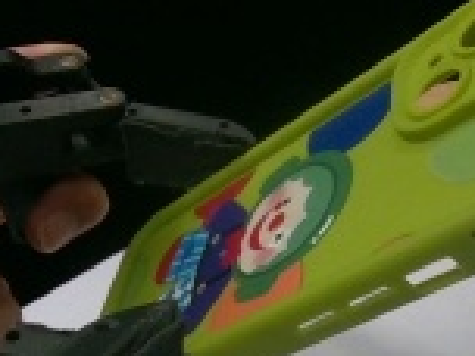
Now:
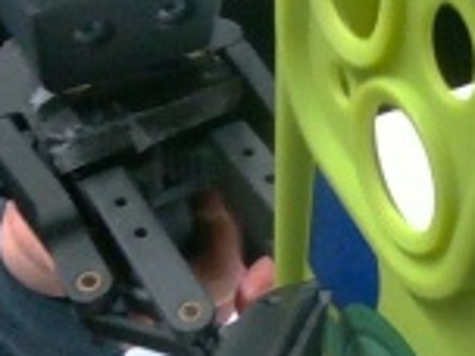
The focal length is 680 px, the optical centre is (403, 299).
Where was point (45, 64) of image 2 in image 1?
moved
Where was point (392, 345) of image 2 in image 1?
moved
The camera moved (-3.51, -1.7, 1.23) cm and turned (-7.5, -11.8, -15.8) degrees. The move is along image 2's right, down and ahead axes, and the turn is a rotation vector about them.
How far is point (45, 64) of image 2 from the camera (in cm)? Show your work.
In image 1: it moved, so can't triangulate
Depth ≈ 15.1 cm
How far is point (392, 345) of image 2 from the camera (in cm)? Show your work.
In image 1: it moved, so can't triangulate
Depth ≈ 9.8 cm
